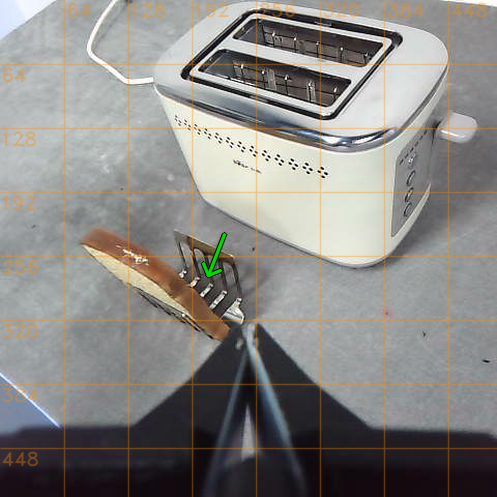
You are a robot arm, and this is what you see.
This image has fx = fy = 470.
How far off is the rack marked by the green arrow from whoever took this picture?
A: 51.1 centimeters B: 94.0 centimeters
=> A: 51.1 centimeters
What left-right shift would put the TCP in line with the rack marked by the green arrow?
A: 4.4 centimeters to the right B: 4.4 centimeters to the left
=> B: 4.4 centimeters to the left
